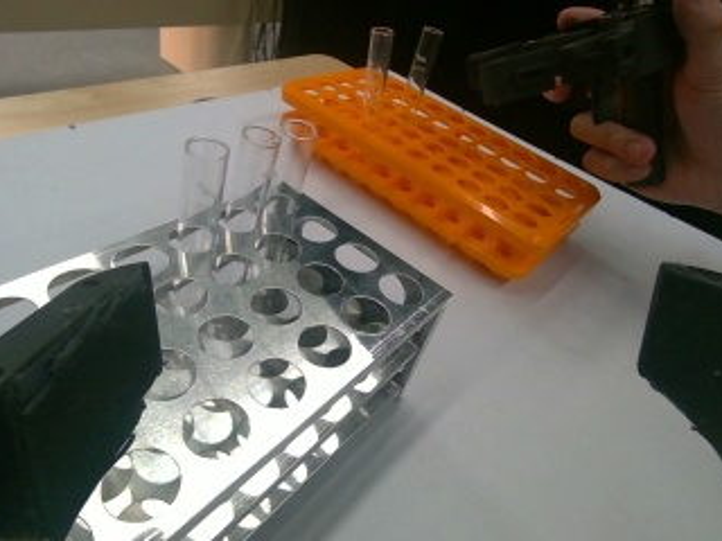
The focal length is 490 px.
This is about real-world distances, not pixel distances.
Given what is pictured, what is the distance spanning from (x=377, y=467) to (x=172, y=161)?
10.54 inches

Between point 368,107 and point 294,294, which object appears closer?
point 294,294

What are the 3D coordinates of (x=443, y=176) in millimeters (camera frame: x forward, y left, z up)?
(337, -56, 64)

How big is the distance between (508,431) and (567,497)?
38 mm

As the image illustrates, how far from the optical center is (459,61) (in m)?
1.202

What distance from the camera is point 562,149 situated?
1.094 m

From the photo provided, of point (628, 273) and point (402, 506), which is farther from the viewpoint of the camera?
point (628, 273)

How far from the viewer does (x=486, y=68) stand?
0.915ft

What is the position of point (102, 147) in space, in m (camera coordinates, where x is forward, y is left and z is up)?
(0.353, 0.190, 0.090)

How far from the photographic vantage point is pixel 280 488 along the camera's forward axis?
181mm

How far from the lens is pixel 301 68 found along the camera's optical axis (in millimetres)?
619

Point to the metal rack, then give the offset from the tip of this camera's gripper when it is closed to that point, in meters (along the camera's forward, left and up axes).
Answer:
[199,287], offset (0.062, 0.064, -0.004)

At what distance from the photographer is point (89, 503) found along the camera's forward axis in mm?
115

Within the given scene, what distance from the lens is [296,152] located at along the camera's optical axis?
0.197 m

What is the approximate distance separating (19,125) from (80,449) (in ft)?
1.385

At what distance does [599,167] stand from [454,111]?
5.57 inches

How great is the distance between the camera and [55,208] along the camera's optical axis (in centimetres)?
29.3

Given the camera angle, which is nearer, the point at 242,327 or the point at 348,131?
the point at 242,327
